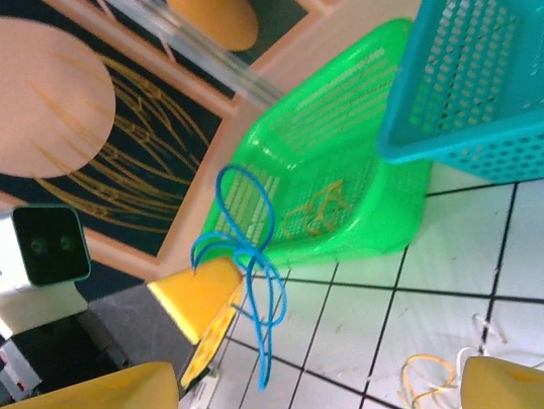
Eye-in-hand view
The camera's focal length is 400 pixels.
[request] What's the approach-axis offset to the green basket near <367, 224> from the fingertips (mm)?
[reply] 225 mm in the pointing direction.
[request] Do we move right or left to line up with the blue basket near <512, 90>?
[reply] Going by the photo, right.
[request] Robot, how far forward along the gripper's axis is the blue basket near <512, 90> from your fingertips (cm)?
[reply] 31 cm along the approach axis.
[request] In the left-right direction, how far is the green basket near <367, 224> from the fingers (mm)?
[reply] Looks like 45 mm to the right.
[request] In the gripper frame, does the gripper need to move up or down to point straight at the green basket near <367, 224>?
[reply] Go down.
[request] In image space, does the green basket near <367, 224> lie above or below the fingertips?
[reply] In the picture, the green basket near <367, 224> is above the fingertips.
